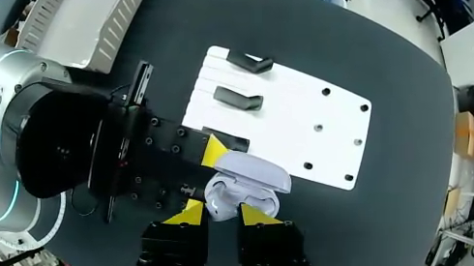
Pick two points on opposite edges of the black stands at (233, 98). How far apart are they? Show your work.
Real span ≈ 6.6 cm
Opposite edges: (214, 93), (261, 105)
Span in pixels = √((261 − 214)² + (105 − 93)²) = 49 px
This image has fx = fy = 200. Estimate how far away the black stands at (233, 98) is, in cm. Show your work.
Distance from the camera = focal length × real span / span in pixels = 200 × 6.6 / 49 = 26.9 cm
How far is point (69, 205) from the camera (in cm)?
31.4
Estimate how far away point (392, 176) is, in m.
0.283
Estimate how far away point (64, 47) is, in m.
0.350
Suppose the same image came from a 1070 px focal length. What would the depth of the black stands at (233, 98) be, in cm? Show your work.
Distance from the camera = focal length × real span / span in pixels = 1070 × 6.6 / 49 = 144.1 cm
